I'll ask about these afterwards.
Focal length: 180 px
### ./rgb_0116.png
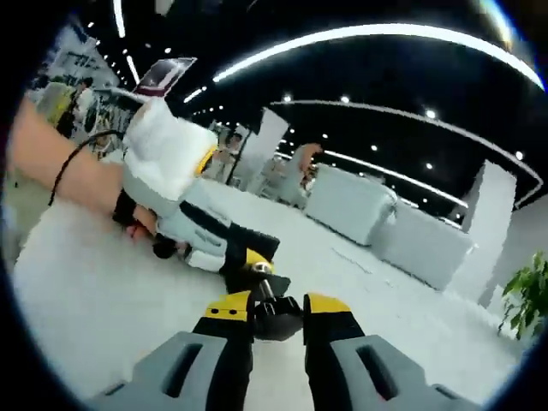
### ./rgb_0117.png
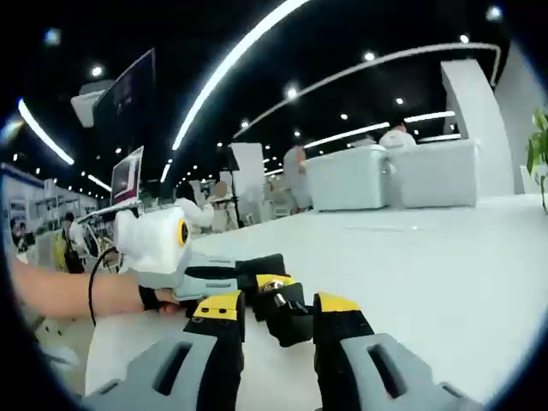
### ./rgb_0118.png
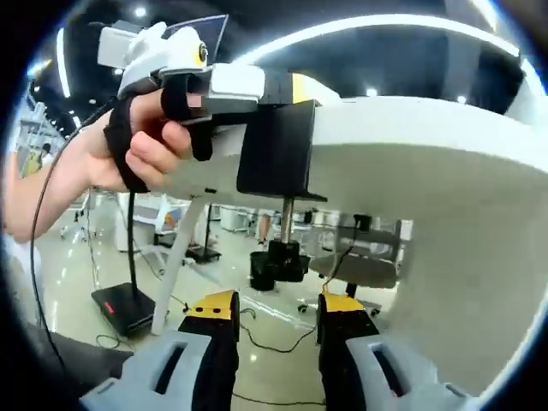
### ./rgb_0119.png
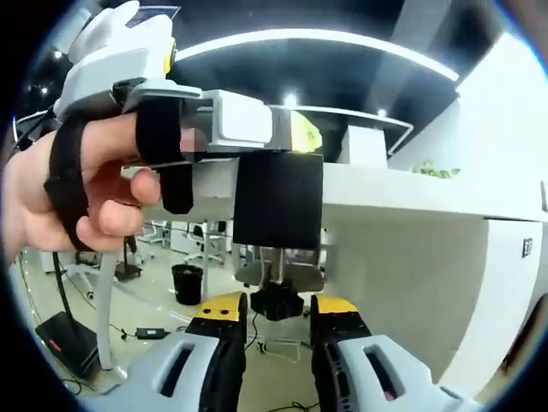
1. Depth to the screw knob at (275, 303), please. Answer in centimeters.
9.9 centimetres from the camera.
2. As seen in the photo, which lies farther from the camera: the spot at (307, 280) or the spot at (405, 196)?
The spot at (307, 280) is further away.
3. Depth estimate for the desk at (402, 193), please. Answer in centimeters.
Around 9.4 centimetres.
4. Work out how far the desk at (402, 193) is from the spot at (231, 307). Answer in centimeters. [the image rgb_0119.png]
That's roughly 11.8 centimetres.
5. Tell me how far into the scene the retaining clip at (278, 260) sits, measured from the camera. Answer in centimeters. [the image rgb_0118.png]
Estimated at 11.2 centimetres.
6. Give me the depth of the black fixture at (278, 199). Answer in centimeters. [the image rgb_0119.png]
Depth: 9.9 centimetres.
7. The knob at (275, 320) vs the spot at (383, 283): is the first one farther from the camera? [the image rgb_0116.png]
no
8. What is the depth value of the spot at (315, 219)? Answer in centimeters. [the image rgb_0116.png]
Close to 90.1 centimetres.
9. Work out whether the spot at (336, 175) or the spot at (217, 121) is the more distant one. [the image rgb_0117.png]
That's the spot at (217, 121).
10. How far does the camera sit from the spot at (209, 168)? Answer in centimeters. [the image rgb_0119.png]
Roughly 10.9 centimetres from the viewpoint.
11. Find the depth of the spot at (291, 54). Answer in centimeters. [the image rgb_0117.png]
Maybe 209.0 centimetres.
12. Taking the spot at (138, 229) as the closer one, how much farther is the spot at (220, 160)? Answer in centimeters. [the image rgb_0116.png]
The spot at (220, 160) is farther by 177.2 centimetres.
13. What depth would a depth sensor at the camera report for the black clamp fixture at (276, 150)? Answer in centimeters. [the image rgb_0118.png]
Roughly 9.5 centimetres.
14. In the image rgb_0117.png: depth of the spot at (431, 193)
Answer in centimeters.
Estimated at 50.5 centimetres.
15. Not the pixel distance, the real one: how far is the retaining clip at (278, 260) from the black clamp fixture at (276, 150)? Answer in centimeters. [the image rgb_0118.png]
It comes to 6.7 centimetres.
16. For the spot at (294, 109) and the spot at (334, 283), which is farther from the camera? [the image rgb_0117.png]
My answer is the spot at (294, 109).
